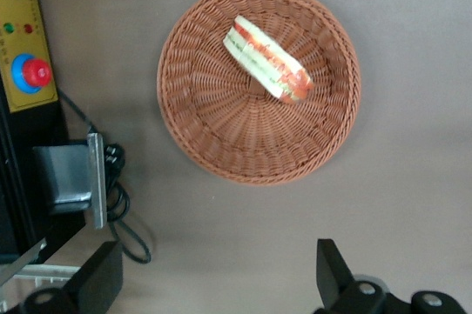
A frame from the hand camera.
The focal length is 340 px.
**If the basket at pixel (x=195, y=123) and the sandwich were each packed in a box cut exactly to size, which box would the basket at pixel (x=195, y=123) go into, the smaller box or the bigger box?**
the bigger box

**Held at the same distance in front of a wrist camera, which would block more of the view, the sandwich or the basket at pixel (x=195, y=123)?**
the basket

